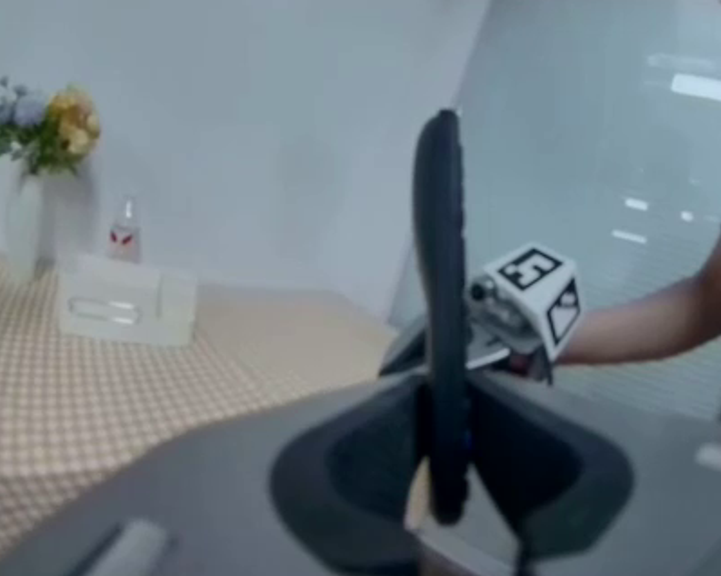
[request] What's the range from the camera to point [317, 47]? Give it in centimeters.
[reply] 73 centimeters.
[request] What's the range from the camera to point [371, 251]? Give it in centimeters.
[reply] 105 centimeters.
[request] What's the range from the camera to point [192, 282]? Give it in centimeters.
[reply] 56 centimeters.
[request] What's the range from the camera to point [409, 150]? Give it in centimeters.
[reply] 95 centimeters.
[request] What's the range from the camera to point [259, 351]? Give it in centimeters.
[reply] 59 centimeters.
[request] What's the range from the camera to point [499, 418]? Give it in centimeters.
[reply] 8 centimeters.
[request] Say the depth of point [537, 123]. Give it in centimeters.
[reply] 63 centimeters.
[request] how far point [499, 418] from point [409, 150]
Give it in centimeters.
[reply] 105 centimeters.
